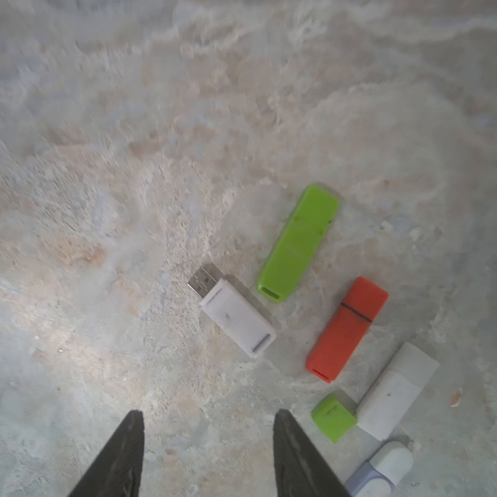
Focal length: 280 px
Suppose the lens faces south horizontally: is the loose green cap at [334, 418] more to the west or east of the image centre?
west
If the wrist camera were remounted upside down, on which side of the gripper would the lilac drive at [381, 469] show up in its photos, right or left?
left
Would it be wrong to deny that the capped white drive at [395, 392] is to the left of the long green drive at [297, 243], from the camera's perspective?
no
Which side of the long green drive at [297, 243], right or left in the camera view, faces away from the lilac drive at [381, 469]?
left
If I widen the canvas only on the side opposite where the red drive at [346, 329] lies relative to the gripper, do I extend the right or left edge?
left
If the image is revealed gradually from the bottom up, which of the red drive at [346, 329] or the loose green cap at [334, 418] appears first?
the loose green cap
